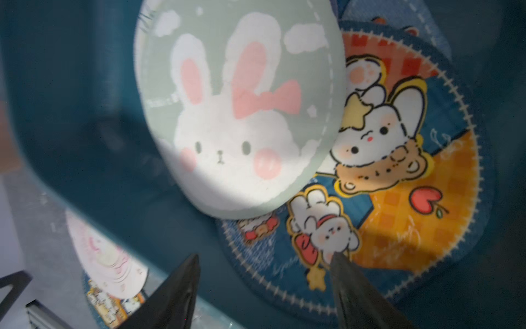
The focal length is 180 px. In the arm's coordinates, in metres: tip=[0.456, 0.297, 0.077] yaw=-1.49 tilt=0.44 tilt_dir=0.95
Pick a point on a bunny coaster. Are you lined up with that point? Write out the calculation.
Bunny coaster: pixel (233, 114)
Where the gripper would land: (285, 221)
Error right in the picture ≈ -0.036 m
Error up in the picture ≈ 0.074 m
Picture right, in the arm's axes = (cos(yaw), sin(yaw)) = (cos(-1.49), sin(-1.49)) = (0.081, -0.997)
Picture up, in the arm's axes = (-sin(yaw), cos(yaw)) = (0.997, 0.081)
Move = error right * picture right + error up * picture up = -0.036 * (0.081, -0.997) + 0.074 * (0.997, 0.081) = (0.071, 0.042) m
Goal = tip + move = (0.456, 0.297) + (0.071, 0.042) = (0.527, 0.339) m
Length of the move = sqrt(0.071^2 + 0.042^2) = 0.082 m
Lined up (within 0.02 m)? 0.082 >= 0.02, so no
